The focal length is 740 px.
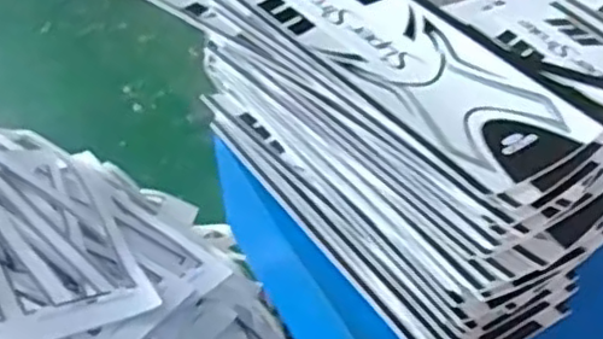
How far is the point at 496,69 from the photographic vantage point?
0.427 metres

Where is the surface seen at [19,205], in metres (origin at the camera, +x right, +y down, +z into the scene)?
(-0.269, 0.036, 0.762)

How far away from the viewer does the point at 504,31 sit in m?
0.624

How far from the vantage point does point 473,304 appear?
0.363m

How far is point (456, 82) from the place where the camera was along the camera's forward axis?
0.426m

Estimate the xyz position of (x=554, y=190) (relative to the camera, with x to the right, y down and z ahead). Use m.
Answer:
(0.126, 0.010, 0.354)

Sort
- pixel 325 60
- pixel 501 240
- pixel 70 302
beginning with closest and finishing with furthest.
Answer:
pixel 501 240 → pixel 325 60 → pixel 70 302

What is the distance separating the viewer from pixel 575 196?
35.7 cm

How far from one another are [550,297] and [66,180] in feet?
1.867

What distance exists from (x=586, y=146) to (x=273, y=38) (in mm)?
209

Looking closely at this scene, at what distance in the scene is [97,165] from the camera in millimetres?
878

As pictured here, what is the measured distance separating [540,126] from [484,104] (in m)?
0.036

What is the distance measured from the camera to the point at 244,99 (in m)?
0.526

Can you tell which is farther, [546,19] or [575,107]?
[546,19]

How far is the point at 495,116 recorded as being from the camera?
397 millimetres

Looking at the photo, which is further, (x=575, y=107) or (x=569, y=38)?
(x=569, y=38)

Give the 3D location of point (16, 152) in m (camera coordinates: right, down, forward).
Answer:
(-0.295, -0.016, 0.827)

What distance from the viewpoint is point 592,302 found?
40.3cm

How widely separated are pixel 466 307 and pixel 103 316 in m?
0.420

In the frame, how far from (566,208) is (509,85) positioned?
0.303 ft

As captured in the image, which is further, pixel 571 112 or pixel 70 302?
pixel 70 302

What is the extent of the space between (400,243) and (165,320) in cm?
38.7

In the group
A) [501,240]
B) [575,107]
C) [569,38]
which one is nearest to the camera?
[501,240]
